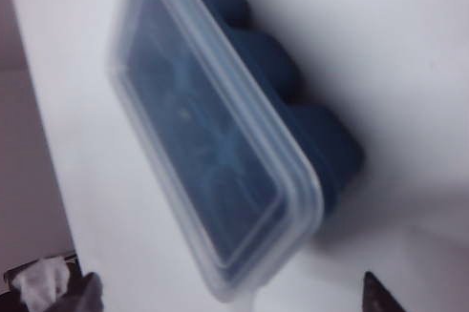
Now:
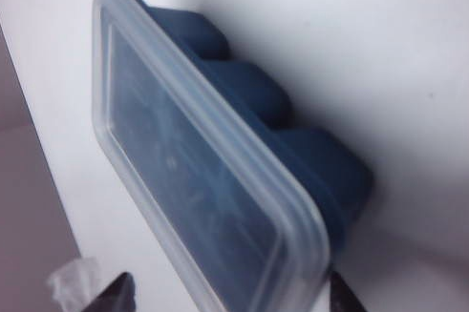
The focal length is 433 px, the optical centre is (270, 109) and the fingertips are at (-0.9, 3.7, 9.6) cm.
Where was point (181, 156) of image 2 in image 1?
[192, 109]
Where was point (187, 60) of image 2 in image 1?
[215, 24]
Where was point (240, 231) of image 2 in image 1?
[239, 185]
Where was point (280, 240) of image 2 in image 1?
[279, 200]
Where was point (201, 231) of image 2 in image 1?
[201, 180]
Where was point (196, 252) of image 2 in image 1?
[194, 197]
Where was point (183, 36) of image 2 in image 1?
[214, 0]
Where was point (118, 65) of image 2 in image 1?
[144, 14]
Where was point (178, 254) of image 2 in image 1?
[176, 196]
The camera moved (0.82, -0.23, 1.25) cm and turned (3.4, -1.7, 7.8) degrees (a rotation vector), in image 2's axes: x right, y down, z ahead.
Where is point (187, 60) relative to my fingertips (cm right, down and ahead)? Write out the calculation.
In image 1: (215, 24)
Lens distortion: small
Corrected for the turn = (215, 24) rotated by (-3.4, 1.7, -7.8) degrees = (219, 58)
Shift in x = 219 - 187 = 32 px
Pixels from centre = 219 - 270 = -51 px
Depth = (focal length * move right - pixels from centre * move ahead) / shift = (433 * 0.82 - (-51) * 1.25) / 32 = (355.06 - (-63.75)) / 32 = 418.81 / 32 = 13.1 cm
Right of the camera = (x - centre x) * depth / focal length = (187 - 270) * 13.1 / 433 = -2.5 cm
Down from the camera = (y - centre y) * depth / focal length = (60 - 109) * 13.1 / 433 = -1.5 cm
Offset = (right, down, depth) - fingertips = (-2.5, -1.5, 13.1) - (-0.9, 3.7, 9.6) = (-1.6, -5.2, 3.5) cm
Between the fingers? no
